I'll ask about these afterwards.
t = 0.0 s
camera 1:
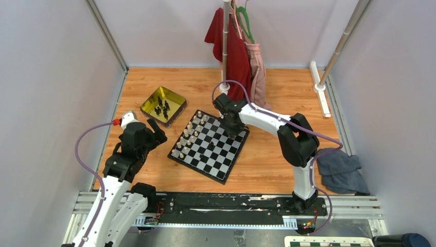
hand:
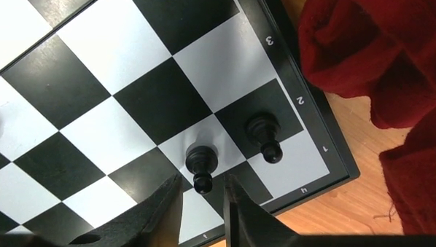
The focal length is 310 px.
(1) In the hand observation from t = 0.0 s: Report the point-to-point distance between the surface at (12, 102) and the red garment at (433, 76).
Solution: About 6.2 in.
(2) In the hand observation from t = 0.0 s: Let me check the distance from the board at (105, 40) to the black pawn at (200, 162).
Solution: Around 2.6 in, point to point.
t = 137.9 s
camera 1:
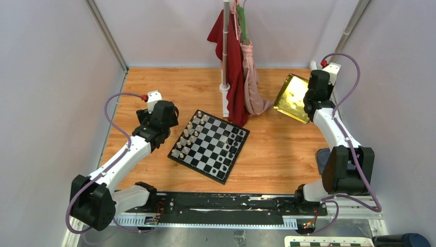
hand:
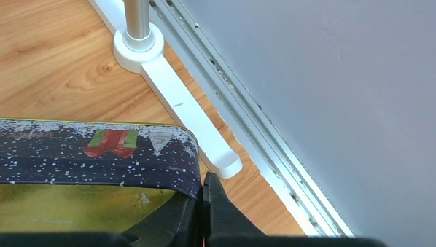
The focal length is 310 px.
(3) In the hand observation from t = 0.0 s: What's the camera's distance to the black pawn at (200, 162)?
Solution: Approximately 5.7 in.
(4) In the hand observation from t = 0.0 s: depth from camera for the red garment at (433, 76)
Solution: Around 3.6 in.
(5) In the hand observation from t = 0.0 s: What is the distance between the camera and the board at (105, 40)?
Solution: Roughly 4.8 in.
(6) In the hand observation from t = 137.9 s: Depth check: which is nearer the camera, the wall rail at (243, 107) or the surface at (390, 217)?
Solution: The surface at (390, 217), it seems.
